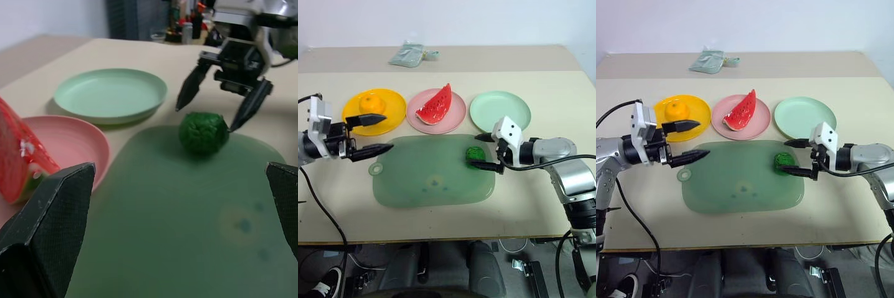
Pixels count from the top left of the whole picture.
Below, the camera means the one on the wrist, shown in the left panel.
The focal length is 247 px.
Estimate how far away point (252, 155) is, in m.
0.309
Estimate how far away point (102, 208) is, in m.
0.244
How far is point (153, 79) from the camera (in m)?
0.469
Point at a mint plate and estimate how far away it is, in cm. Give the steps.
Pixel: (112, 93)
Edges: (53, 97), (165, 97)
Size in pixels = 165 - 53 = 112 px
Real size ~ 18.6 cm
Depth = focal length * real size / size in pixels = 247 * 18.6 / 112 = 41.0 cm
